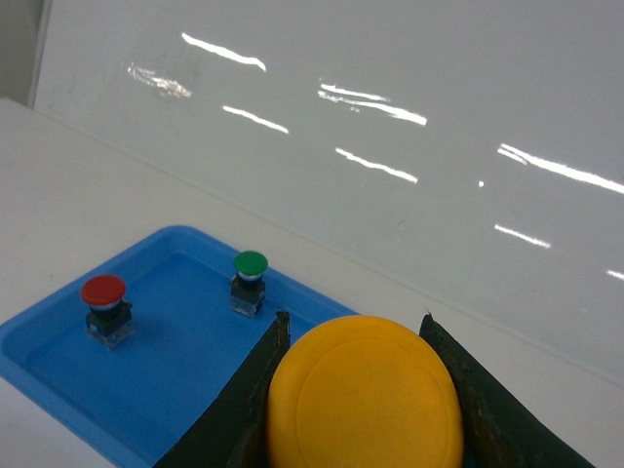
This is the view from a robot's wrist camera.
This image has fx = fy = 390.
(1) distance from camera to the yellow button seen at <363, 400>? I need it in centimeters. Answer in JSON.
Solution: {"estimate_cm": 7.3}
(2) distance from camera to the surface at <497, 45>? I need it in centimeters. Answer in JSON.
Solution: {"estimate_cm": 50.1}
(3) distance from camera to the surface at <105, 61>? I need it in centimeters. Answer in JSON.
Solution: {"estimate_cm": 72.5}
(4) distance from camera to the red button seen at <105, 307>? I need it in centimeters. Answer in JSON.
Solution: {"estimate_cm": 36.6}
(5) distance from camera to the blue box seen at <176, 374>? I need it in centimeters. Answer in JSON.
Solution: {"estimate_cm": 39.3}
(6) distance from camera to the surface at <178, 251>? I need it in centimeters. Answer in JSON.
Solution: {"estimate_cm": 53.2}
